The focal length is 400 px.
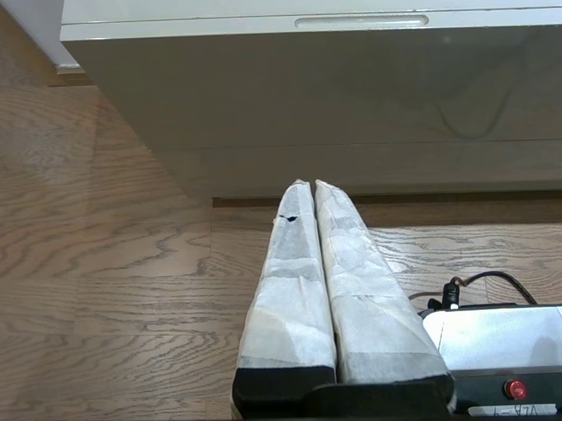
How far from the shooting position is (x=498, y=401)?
600 millimetres

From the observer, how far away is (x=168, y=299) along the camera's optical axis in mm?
893

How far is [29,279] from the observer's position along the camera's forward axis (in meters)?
0.92

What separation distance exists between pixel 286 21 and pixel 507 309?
55.3 centimetres

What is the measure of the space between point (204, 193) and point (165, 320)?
0.30 metres

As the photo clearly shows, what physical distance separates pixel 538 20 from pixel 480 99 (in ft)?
0.41

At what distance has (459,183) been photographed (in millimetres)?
793

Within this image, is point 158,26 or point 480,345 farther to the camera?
point 480,345

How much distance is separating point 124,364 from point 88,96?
679 millimetres

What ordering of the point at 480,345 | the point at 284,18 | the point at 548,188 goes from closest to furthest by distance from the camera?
1. the point at 284,18
2. the point at 480,345
3. the point at 548,188

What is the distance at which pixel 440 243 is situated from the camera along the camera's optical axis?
91.4 centimetres

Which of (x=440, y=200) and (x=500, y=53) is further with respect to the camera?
(x=440, y=200)

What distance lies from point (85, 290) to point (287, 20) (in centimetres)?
78.5

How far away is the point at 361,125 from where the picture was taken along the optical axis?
21.40 inches

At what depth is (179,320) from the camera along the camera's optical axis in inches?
34.65

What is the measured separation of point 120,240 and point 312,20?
2.420 feet

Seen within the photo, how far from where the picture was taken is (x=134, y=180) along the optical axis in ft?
3.20

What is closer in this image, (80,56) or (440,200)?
(80,56)

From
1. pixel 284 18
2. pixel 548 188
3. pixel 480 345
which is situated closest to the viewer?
pixel 284 18

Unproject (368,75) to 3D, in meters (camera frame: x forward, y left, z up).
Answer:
(0.433, -0.095, 0.146)

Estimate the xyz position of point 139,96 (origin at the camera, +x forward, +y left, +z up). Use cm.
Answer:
(46.4, 16.4, 13.2)

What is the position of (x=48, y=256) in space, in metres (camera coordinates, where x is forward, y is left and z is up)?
(0.928, 0.547, -0.108)

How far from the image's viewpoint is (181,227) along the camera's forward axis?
0.94m
